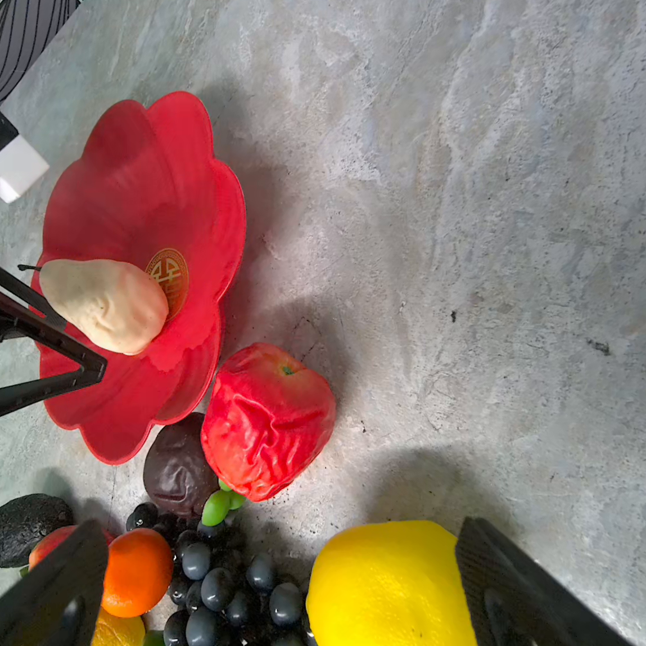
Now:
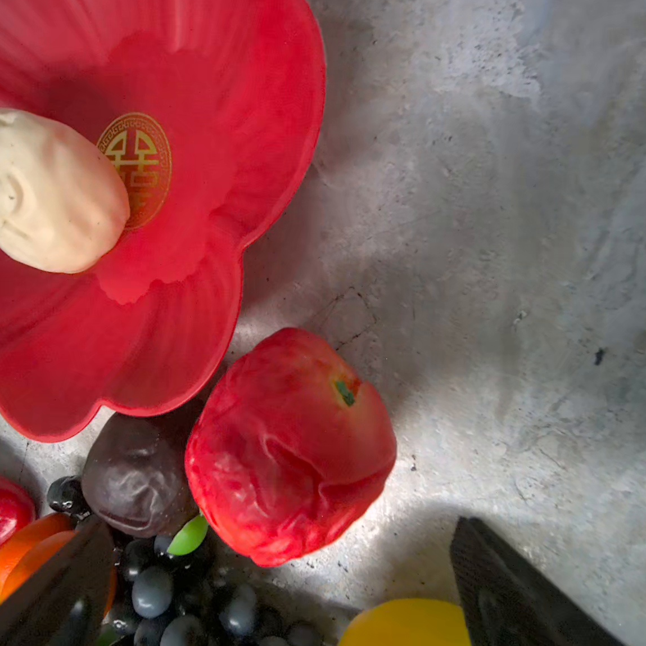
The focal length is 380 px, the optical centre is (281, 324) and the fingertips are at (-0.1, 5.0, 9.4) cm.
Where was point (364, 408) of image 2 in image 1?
[301, 377]
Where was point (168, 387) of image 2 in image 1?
[191, 401]
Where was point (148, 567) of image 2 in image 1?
[193, 545]
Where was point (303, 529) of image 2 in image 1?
[267, 455]
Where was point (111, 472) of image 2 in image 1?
[159, 462]
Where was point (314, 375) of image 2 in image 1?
[263, 360]
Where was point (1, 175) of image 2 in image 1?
[96, 296]
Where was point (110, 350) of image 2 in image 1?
[159, 398]
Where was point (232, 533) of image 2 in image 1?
[228, 473]
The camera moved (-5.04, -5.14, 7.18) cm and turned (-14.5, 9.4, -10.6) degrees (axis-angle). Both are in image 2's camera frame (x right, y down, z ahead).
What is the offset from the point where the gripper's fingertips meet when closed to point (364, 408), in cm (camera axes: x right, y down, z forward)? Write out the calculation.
Same point in image 1: (301, 377)
Lens distortion: small
Without the rotation = (301, 377) rotated by (14.5, -9.4, 10.6) degrees = (237, 278)
Shift in y = 278 - 408 = -130 px
Pixels from centre = 278 - 324 = -46 px
Depth = (focal length * move down - pixels from centre * move ahead) / shift = (380 * (-5.14) - (-46) * 7.18) / (-130) = (-1953.2 - (-330.28)) / (-130) = -1622.92 / (-130) = 12.5 cm
Right of the camera ~ 2.7 cm
Down from the camera ~ 2.6 cm
From the fingertips = (right, down, depth) - fingertips = (2.7, 2.6, 12.5) - (-0.1, 5.0, 9.4) = (2.8, -2.4, 3.1) cm
Between the fingers? no
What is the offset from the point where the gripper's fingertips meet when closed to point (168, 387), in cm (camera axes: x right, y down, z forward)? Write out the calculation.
Same point in image 1: (191, 401)
Lens distortion: small
Without the rotation = (191, 401) rotated by (14.5, -9.4, 10.6) degrees = (119, 281)
Shift in y = 281 - 387 = -106 px
Pixels from centre = 281 - 324 = -43 px
Depth = (focal length * move down - pixels from centre * move ahead) / shift = (380 * (-5.14) - (-43) * 7.18) / (-106) = (-1953.2 - (-308.74)) / (-106) = -1644.46 / (-106) = 15.5 cm
Right of the camera ~ -4.6 cm
Down from the camera ~ 2.4 cm
From the fingertips = (right, down, depth) - fingertips = (-4.6, 2.4, 15.5) - (-0.1, 5.0, 9.4) = (-4.5, -2.6, 6.1) cm
Between the fingers? no
